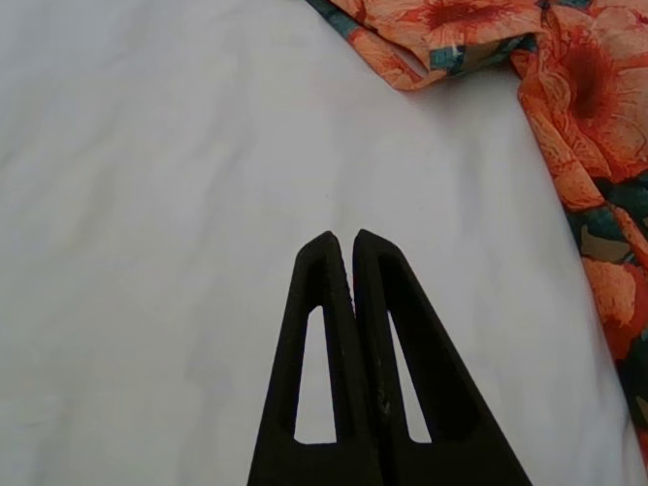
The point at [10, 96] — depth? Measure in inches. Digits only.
14.3
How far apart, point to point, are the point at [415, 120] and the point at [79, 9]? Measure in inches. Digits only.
9.0
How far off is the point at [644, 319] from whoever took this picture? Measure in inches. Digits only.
11.2
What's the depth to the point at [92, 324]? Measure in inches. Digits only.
11.5
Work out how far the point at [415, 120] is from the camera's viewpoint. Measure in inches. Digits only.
14.1
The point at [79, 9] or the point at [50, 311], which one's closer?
point at [50, 311]
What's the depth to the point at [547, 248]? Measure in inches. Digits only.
12.3
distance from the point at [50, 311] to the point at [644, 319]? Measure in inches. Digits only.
10.8
